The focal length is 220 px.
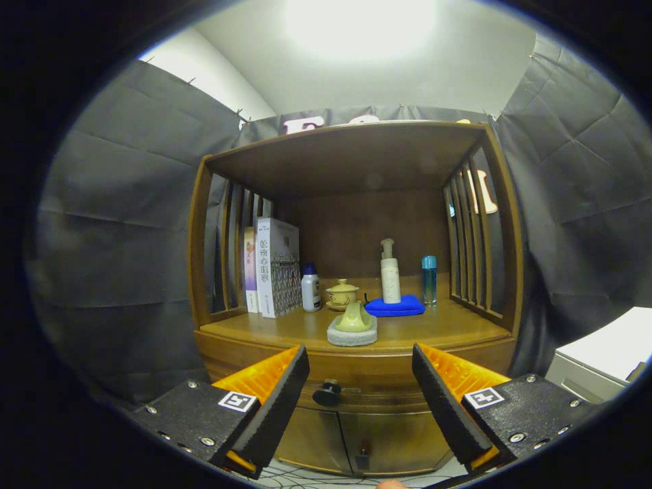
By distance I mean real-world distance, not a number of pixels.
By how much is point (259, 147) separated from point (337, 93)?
2.473 m

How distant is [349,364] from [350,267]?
0.391m

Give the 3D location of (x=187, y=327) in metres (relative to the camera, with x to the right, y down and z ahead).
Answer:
(-0.646, 0.409, 0.801)

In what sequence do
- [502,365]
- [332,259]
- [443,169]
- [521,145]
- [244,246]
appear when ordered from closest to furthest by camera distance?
[502,365]
[443,169]
[244,246]
[332,259]
[521,145]

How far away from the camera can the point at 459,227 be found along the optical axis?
1.506 feet

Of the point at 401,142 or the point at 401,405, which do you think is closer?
the point at 401,405

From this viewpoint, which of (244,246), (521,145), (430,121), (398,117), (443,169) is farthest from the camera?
(398,117)

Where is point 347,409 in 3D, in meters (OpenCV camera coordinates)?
(0.021, 0.296, 0.256)

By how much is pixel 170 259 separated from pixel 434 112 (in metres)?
1.766

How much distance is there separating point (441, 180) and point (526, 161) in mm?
847

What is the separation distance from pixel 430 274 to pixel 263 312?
1.312ft

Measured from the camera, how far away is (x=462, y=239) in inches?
17.67

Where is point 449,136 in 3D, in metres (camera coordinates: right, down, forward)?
(0.203, -0.220, 0.298)

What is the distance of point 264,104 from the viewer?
2.136 meters

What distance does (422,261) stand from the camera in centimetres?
49.4

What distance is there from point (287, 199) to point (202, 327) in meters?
0.499

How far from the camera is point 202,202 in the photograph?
384 mm

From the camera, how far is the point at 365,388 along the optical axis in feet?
0.831

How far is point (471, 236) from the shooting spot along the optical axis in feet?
1.303

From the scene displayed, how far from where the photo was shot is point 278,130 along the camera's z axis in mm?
1292

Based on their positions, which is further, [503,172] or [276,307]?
[276,307]

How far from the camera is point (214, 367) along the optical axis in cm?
32.9

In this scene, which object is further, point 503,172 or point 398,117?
point 398,117
